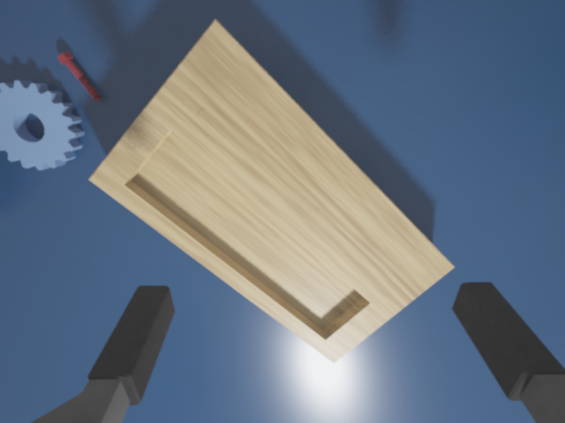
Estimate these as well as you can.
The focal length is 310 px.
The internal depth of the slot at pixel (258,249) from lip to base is 0.7 centimetres.
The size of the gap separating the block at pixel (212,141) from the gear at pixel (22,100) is 1.5 centimetres.
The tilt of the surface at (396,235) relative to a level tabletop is 0 deg.
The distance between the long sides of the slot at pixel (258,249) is 3.0 centimetres.
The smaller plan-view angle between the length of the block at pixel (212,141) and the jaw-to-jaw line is 44 deg.
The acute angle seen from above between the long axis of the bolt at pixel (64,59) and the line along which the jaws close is 58 deg.
